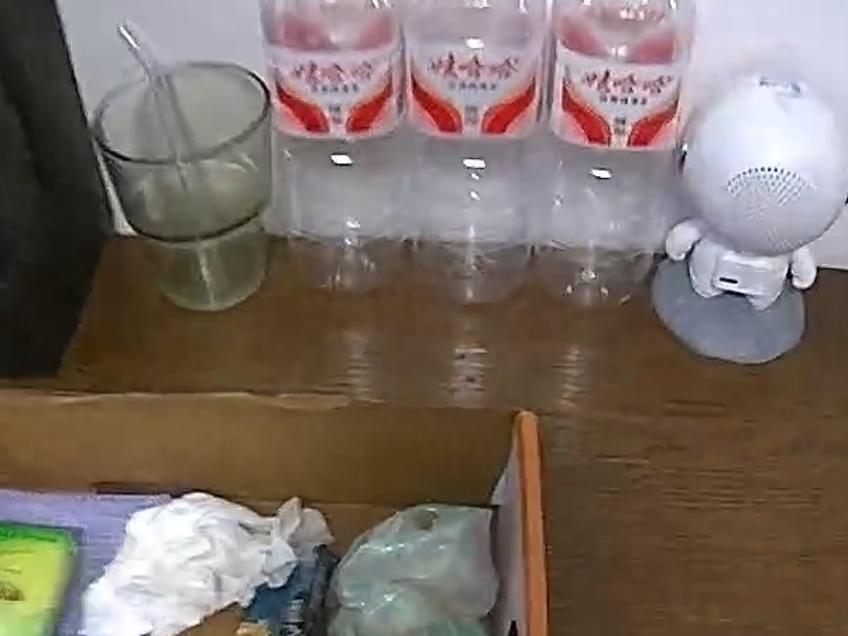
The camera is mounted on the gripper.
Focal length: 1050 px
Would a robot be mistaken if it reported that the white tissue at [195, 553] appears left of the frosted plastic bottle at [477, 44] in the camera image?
No.
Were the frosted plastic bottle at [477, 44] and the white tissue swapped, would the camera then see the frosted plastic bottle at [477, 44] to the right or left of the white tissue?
Left.
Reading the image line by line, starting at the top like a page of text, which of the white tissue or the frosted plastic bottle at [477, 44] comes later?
The white tissue.
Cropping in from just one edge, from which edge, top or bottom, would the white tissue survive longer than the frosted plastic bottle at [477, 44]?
Top.
